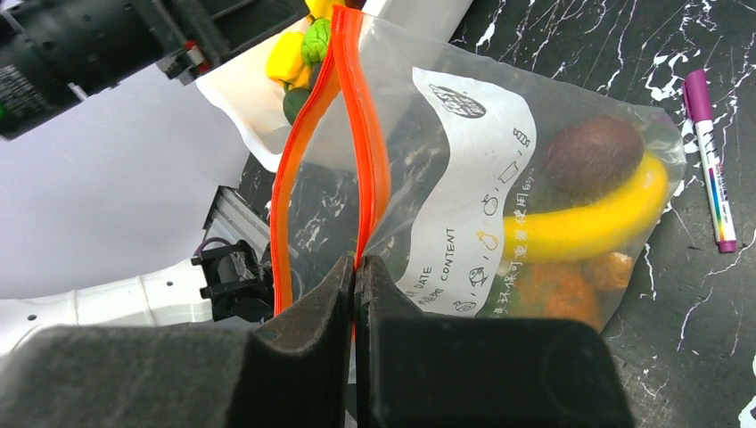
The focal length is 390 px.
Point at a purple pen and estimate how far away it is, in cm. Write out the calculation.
Position in the image: (694, 85)
Edge pixels: (691, 72), (726, 252)
Size in pixels = √((726 − 691)² + (252 − 72)²) = 183 px
Real size ≈ 14.0 cm
Depth = focal length × real size / size in pixels = 390 × 14.0 / 183 = 29.8 cm
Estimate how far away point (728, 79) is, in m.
0.292
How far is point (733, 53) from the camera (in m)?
0.293
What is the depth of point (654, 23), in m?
0.329
